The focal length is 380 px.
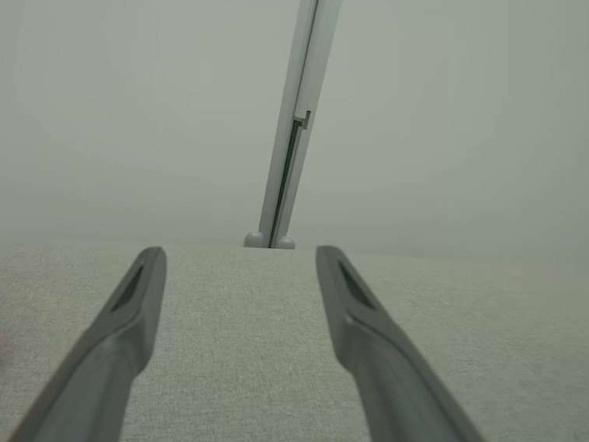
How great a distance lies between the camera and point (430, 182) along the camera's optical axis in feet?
2.78

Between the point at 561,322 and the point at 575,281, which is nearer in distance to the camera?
the point at 561,322

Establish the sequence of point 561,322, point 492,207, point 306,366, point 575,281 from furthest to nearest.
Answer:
1. point 492,207
2. point 575,281
3. point 561,322
4. point 306,366

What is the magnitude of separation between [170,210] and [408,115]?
19.73 inches

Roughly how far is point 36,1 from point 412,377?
0.72 meters

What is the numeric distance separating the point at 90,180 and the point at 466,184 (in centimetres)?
77.6

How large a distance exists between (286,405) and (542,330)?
0.32 m

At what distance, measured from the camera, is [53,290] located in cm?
30.7

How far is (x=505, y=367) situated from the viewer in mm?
344

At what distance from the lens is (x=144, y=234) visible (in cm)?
73.1

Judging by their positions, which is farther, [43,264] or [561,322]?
[561,322]

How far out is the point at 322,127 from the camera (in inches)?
28.99

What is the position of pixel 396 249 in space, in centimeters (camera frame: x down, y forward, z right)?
(6.6, 89.9, 22.9)

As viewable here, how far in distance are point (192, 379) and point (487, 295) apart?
377 mm

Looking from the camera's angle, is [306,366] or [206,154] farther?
[206,154]

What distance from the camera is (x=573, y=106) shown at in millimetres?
853

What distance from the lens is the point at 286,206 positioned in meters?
0.79

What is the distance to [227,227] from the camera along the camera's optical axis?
77.9 cm

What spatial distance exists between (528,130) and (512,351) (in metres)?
0.64

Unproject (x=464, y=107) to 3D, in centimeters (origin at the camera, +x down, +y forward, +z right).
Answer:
(-22.4, 79.2, 33.3)

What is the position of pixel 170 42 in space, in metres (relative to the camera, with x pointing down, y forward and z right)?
(-0.295, 0.610, -0.204)

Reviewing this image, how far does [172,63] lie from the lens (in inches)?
24.52

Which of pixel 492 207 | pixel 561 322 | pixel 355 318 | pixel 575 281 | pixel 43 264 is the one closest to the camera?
pixel 355 318
